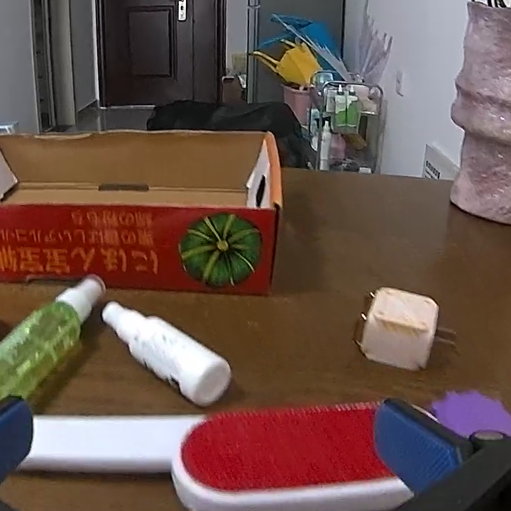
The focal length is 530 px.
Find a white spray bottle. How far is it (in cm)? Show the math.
Pixel: (169, 351)
Opposite edges: (149, 369), (179, 329)
Size in the image = √((179 − 149)² + (369 − 329)²) = 50 px
Real size ≈ 2.9 cm
Depth = focal length × real size / size in the image = 530 × 2.9 / 50 = 30.7 cm
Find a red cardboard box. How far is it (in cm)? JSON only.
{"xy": [91, 248], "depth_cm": 38.5}
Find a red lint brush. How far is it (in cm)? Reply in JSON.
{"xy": [275, 458], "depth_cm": 22.2}
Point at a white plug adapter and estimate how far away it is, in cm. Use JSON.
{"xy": [399, 328], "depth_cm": 30.9}
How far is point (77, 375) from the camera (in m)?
0.314
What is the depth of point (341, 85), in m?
1.875
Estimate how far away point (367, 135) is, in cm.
202.6
